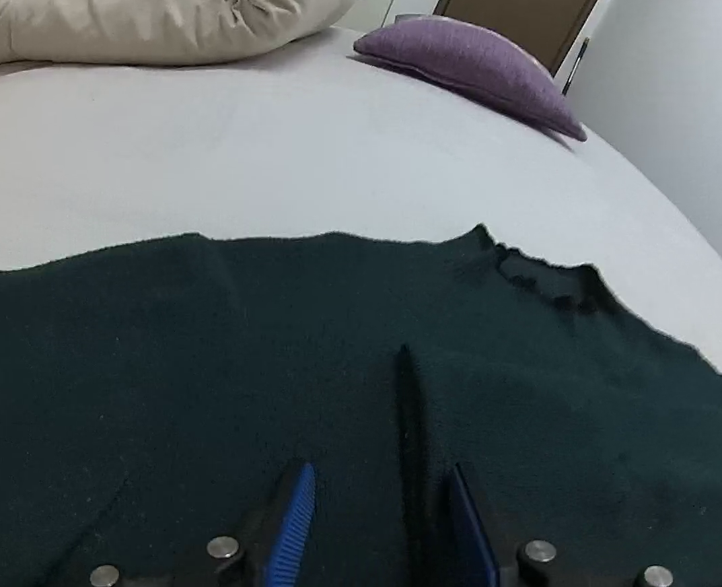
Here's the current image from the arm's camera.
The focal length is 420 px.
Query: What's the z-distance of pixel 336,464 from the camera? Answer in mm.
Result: 119
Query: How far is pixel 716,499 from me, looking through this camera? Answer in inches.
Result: 5.5
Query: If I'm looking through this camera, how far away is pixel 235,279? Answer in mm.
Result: 162
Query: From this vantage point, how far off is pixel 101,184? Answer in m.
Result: 0.198
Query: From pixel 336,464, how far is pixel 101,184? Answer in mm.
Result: 201
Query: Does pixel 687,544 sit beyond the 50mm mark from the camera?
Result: Yes
